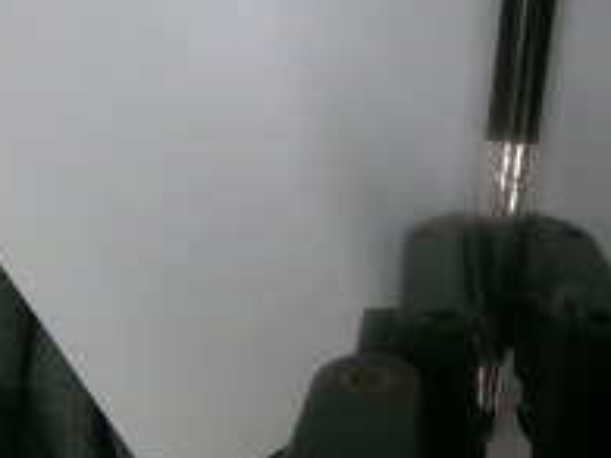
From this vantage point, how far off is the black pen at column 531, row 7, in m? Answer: Close to 0.090 m.
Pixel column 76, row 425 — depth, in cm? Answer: It's about 18.3 cm away.
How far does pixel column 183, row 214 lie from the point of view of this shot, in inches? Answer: 4.4 in from the camera.
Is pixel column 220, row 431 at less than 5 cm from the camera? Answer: No.
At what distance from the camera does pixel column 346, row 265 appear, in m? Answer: 0.109 m, roughly.
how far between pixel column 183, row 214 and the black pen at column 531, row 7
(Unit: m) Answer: The distance is about 0.061 m.
